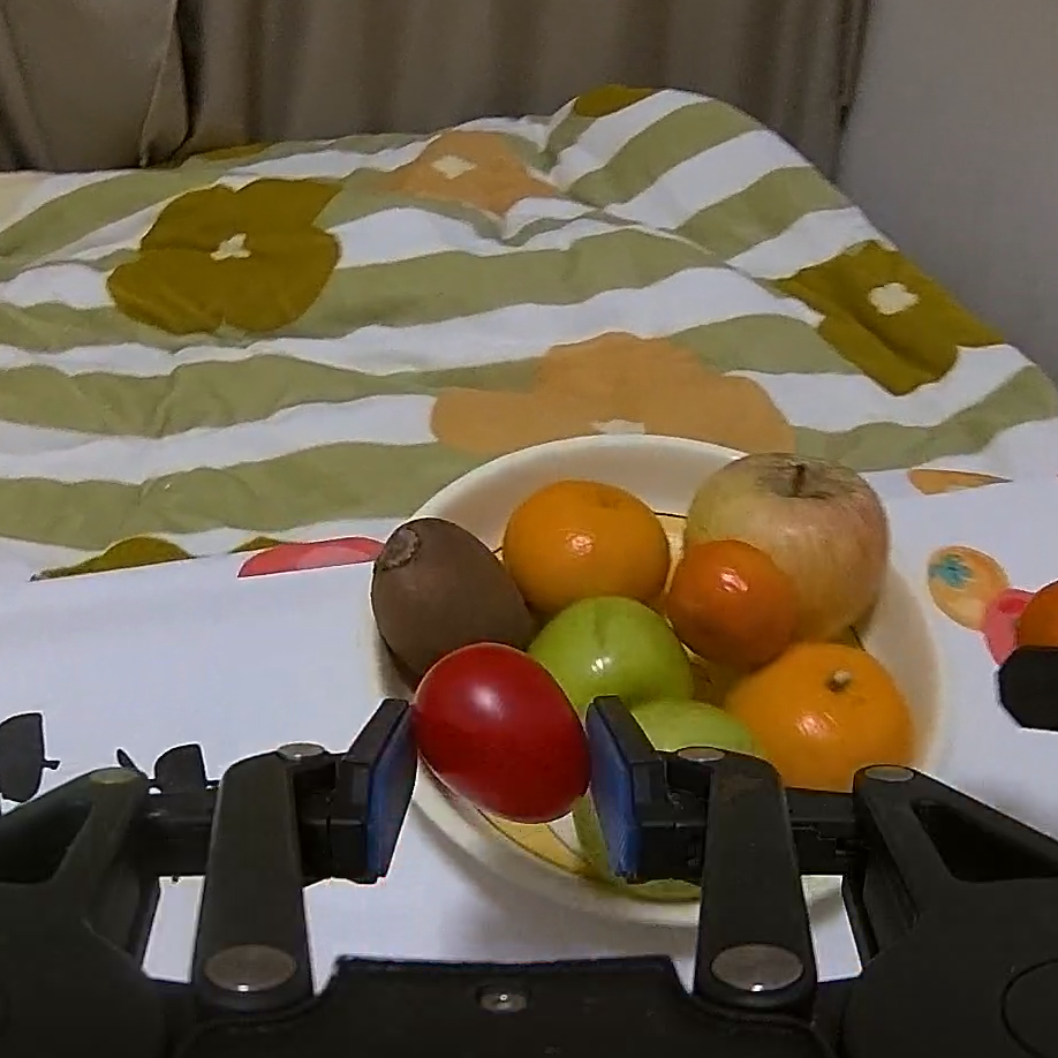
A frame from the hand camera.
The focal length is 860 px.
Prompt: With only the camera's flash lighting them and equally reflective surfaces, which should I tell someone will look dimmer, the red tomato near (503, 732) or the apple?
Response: The apple.

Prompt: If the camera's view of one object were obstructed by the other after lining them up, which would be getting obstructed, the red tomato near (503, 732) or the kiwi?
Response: The kiwi.

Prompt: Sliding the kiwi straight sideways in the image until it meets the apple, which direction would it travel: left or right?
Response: Right.

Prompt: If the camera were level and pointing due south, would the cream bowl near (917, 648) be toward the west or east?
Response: West.

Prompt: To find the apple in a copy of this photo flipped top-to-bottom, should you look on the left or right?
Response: Right.

